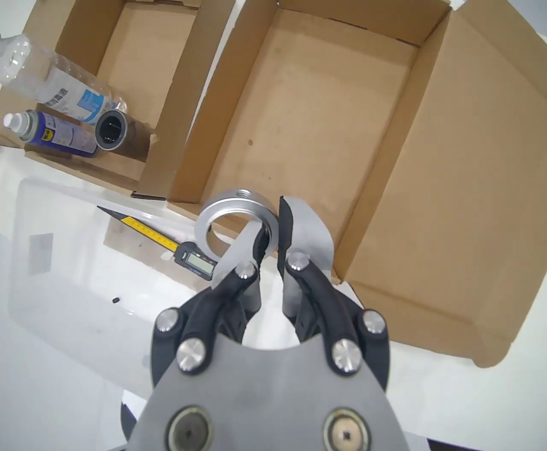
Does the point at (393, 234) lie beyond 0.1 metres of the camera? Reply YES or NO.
YES
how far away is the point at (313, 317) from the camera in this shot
The camera is 7.6 centimetres from the point at (313, 317).
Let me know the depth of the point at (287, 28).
27.0 centimetres, roughly.
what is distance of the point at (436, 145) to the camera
It's about 19.6 centimetres away.
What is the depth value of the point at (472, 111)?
About 19.7 centimetres from the camera.
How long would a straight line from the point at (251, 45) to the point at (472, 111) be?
It's about 26.7 centimetres.
